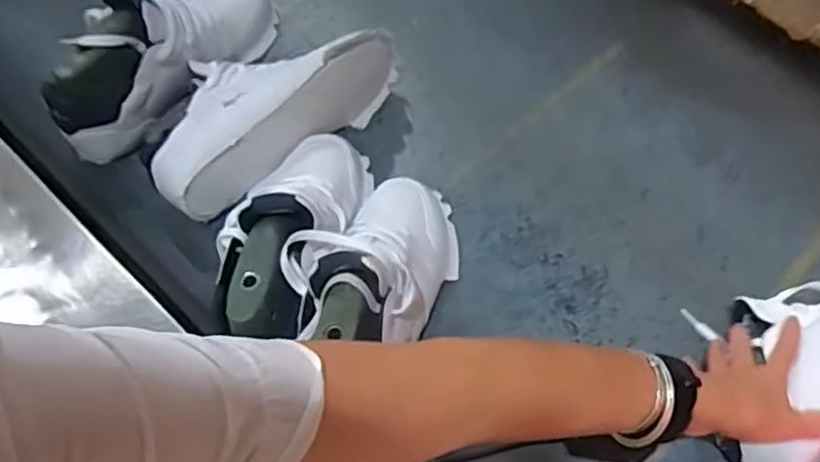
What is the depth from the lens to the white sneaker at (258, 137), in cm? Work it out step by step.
Edges: (152, 178), (388, 34)
Actual size across the view ≈ 28.7 cm
Apparent size = √((388 − 152)² + (178 − 34)²) = 276 px
Focal length ≈ 640 px
Depth = focal length × actual size / apparent size = 640 × 28.7 / 276 = 66.6 cm
